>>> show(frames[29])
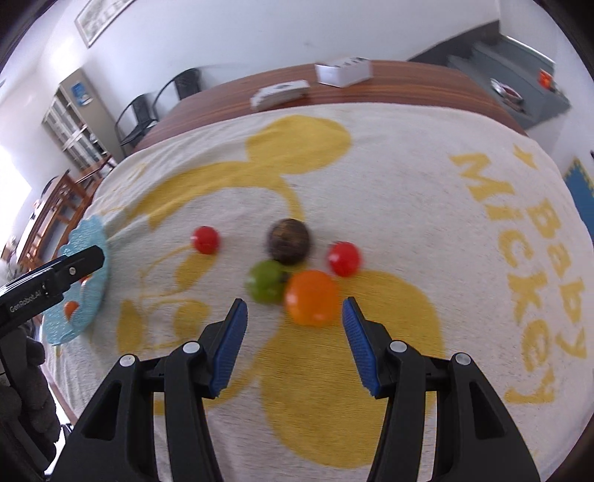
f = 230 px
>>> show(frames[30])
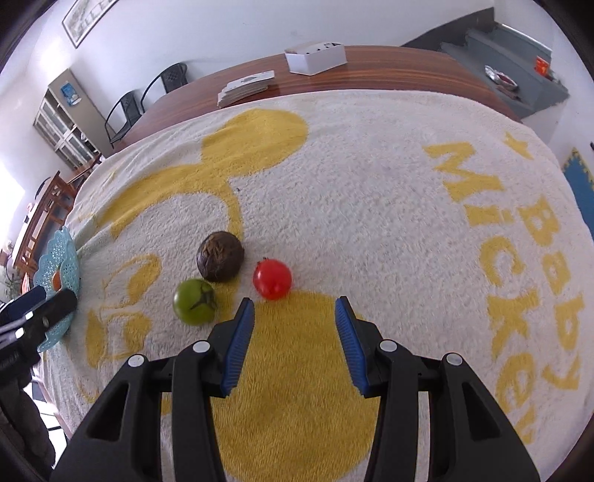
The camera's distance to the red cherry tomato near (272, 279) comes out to 0.143 m.
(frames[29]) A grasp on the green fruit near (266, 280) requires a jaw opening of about 0.028 m.
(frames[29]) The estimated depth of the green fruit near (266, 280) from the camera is 0.161 m.
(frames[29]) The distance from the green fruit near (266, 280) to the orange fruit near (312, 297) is 0.037 m.
